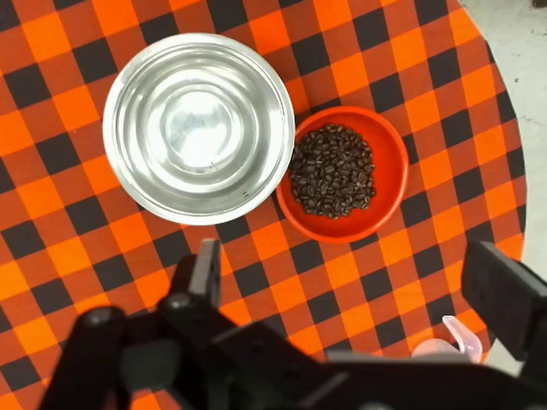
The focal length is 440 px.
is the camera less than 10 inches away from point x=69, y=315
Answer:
No
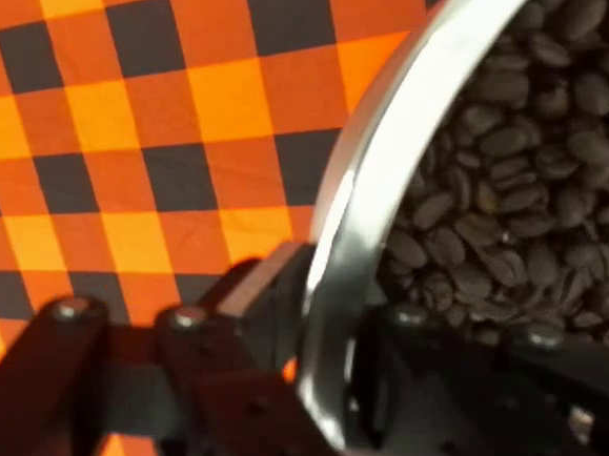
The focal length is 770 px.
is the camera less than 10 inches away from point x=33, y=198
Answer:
No
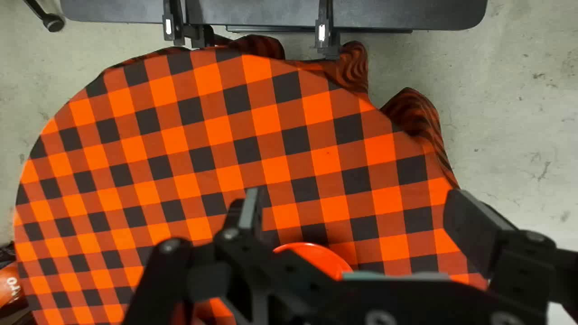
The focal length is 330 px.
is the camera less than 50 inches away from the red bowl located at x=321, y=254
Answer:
Yes
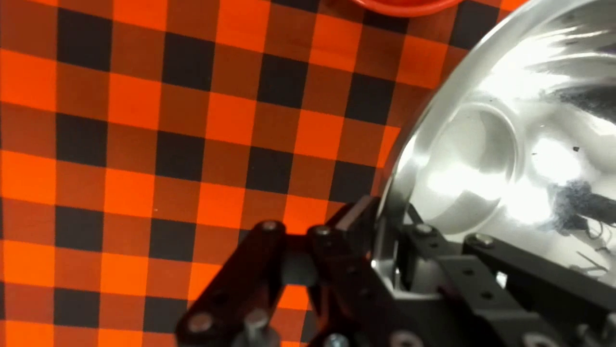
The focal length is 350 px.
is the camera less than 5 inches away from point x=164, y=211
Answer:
No
